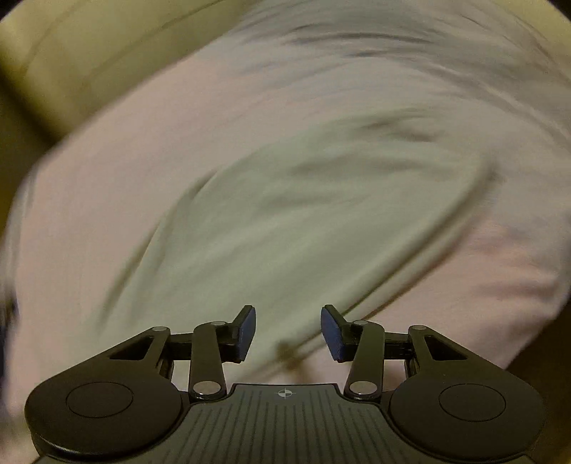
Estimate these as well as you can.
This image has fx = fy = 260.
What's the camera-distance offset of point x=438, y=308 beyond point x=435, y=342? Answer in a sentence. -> Depth-wise, point x=438, y=308 exceeds point x=435, y=342 by 93 mm.
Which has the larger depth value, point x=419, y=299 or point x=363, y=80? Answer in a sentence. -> Checking point x=419, y=299 against point x=363, y=80, the farther from the camera turns out to be point x=363, y=80.
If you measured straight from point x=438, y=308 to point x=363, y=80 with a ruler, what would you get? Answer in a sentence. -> The distance from point x=438, y=308 to point x=363, y=80 is 361 mm.
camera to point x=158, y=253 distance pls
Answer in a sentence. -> The estimated depth of point x=158, y=253 from the camera is 295 mm.
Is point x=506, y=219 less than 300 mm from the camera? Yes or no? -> yes
